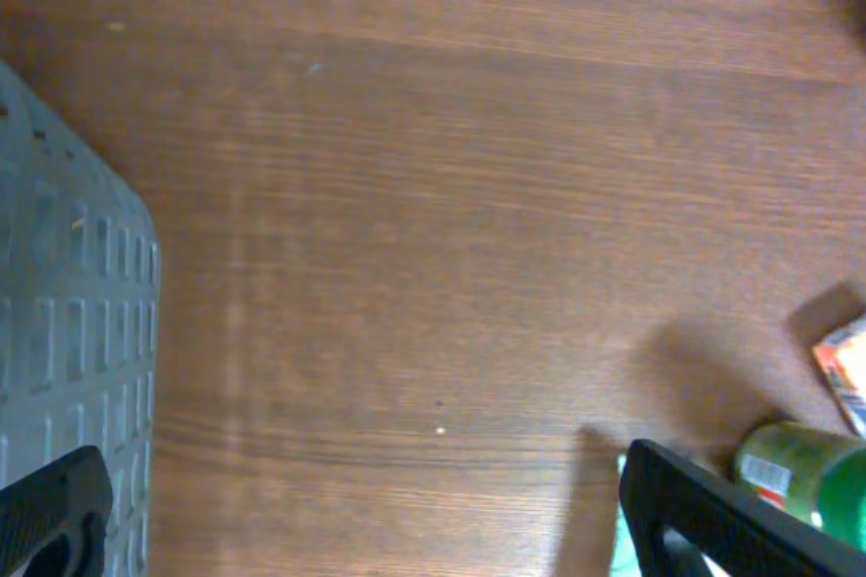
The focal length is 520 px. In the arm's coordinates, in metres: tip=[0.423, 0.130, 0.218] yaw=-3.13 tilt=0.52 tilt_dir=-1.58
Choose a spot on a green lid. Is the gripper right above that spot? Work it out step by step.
Green lid: at (850, 488)
Spot straight below the gripper: (360, 368)
Error right in the image ≈ 0.241 m
Error up in the image ≈ -0.050 m
Image right, in the arm's axes = (cos(yaw), sin(yaw)) = (cos(-3.13), sin(-3.13)) = (-1.000, -0.012)
Image up, in the arm's axes = (-sin(yaw), cos(yaw)) = (0.012, -1.000)
Move = error right * image right + error up * image up = 0.241 * (-1.000, -0.012) + (-0.050) * (0.012, -1.000) = (-0.242, 0.047) m
New position = tip + move = (0.423, 0.130) + (-0.242, 0.047) = (0.181, 0.177) m
Length of the move = sqrt((-0.242)^2 + 0.047^2) = 0.247 m
Lined up (within 0.02 m)? 0.247 >= 0.02, so no
